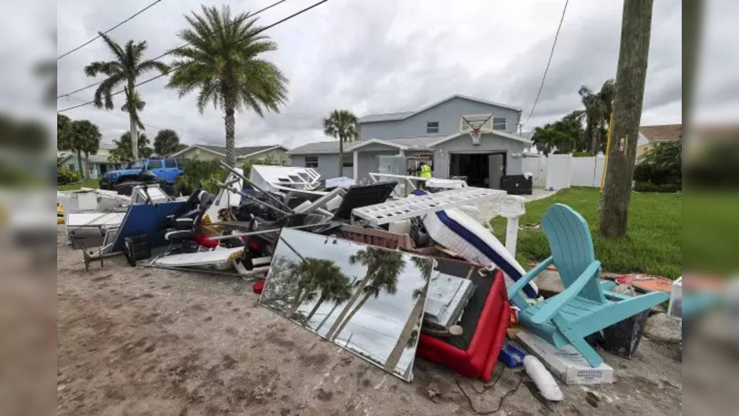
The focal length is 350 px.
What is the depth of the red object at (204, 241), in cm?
500.4
